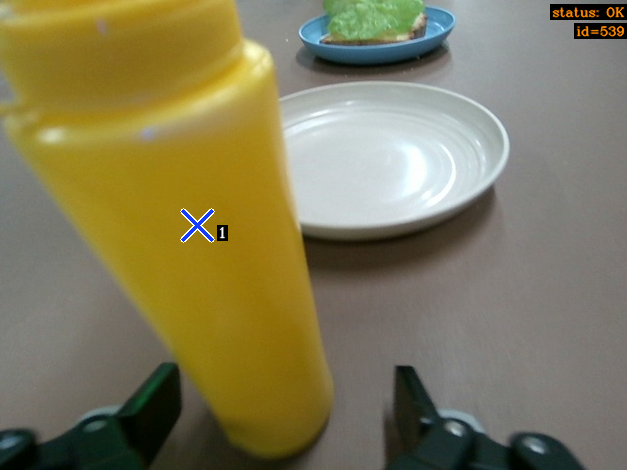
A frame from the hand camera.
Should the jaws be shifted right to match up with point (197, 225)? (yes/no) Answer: no
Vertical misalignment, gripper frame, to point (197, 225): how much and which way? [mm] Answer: up 73 mm
